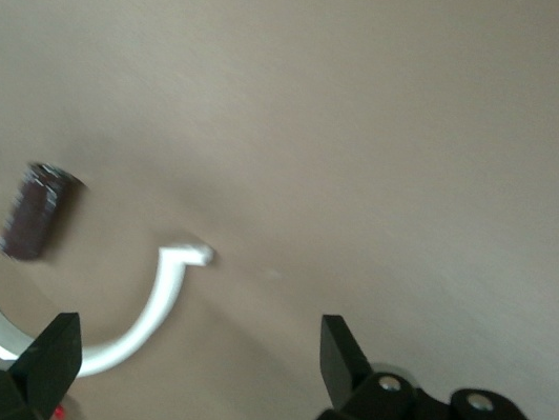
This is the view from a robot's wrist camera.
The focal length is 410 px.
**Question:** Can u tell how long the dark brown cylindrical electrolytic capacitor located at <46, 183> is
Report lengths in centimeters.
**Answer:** 6.4 centimeters

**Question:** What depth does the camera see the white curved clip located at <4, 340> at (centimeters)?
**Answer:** 27.5 centimeters

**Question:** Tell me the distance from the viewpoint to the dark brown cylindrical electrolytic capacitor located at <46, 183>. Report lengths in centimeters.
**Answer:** 26.4 centimeters

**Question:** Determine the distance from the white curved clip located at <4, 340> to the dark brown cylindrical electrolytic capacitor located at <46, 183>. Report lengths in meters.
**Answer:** 0.112 meters

